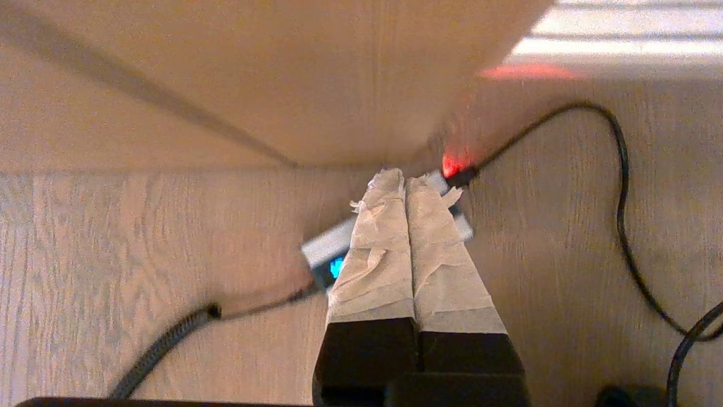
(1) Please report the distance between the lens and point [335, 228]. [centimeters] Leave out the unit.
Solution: 54.6
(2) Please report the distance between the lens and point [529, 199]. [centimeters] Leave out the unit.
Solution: 59.1
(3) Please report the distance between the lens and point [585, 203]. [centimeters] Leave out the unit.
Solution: 58.9
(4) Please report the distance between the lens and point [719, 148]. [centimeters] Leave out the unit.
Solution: 58.6
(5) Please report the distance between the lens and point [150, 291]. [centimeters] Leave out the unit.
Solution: 60.1
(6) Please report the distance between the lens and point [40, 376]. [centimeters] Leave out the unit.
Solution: 60.5
